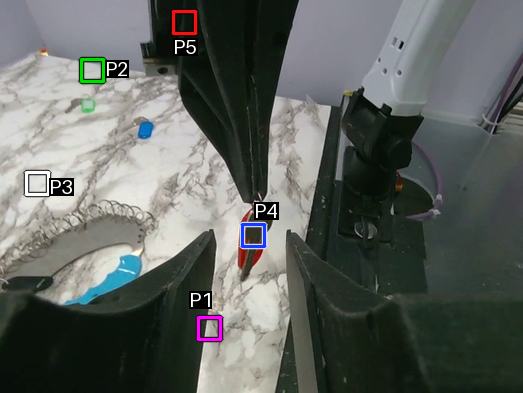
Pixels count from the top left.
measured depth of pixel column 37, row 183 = 452 mm
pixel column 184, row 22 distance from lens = 147 mm
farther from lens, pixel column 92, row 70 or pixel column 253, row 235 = pixel column 92, row 70
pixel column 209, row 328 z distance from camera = 325 mm
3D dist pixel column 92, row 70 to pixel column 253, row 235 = 713 mm
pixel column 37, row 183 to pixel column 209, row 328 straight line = 333 mm
